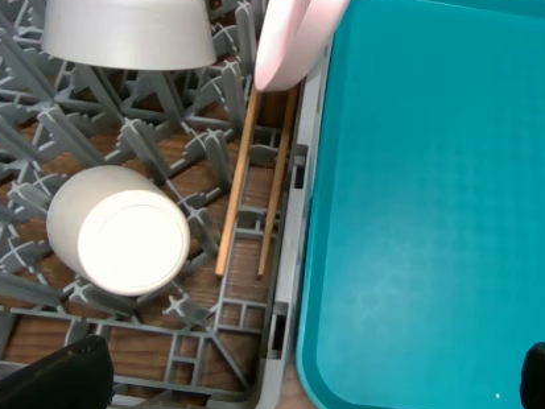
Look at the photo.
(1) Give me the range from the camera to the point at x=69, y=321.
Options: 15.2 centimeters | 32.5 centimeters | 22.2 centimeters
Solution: 32.5 centimeters
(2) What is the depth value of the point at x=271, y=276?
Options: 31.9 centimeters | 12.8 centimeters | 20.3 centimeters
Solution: 31.9 centimeters
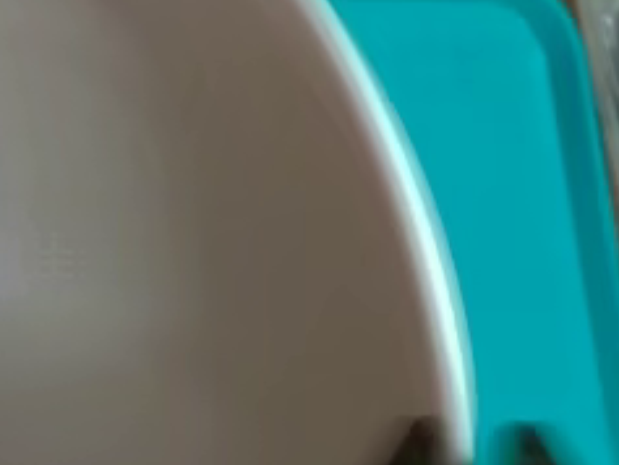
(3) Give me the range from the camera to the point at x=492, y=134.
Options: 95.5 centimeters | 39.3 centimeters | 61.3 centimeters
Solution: 39.3 centimeters
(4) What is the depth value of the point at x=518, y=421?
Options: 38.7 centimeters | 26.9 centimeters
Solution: 38.7 centimeters
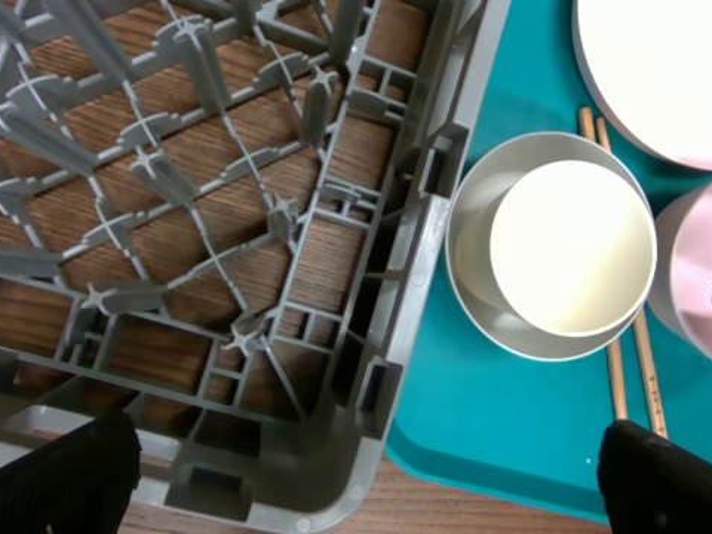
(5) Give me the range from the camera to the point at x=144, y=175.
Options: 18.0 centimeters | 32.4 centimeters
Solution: 18.0 centimeters
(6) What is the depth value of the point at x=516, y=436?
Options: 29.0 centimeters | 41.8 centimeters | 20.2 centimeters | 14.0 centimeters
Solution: 29.0 centimeters
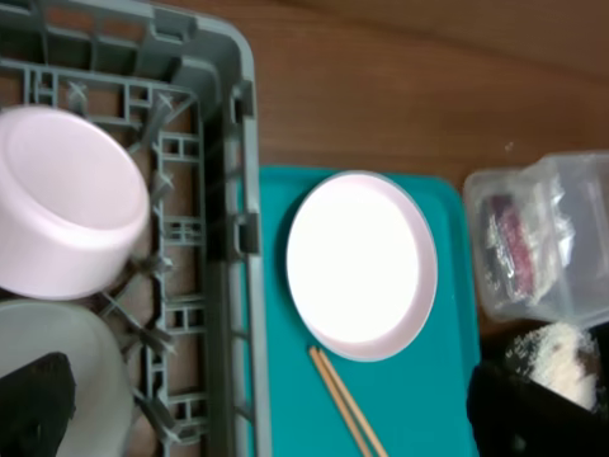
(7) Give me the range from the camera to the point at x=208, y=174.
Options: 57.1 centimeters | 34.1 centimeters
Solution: 34.1 centimeters
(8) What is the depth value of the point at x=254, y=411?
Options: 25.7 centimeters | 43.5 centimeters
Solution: 25.7 centimeters
